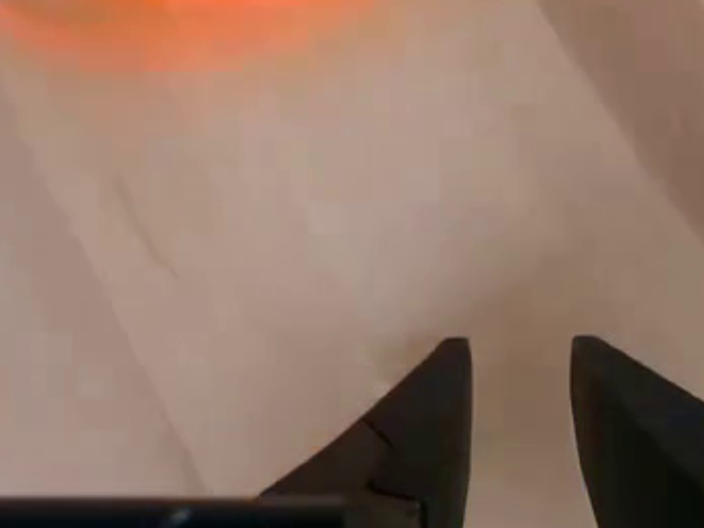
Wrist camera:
Please estimate how far the spot at <698, 288> lies from the spot at <239, 217>.
Options: 94 mm | 193 mm | 46 mm | 22 mm
94 mm

What's the depth of the spot at <298, 66> in this frame?
Options: 82 mm | 138 mm | 231 mm
138 mm

In terms of distance to the camera, which is greater: the spot at <239, 217> or the spot at <627, 465>?
Options: the spot at <627, 465> | the spot at <239, 217>
the spot at <239, 217>

The spot at <268, 239> is how far from the camera?
Options: 229 mm | 376 mm | 140 mm | 617 mm
140 mm

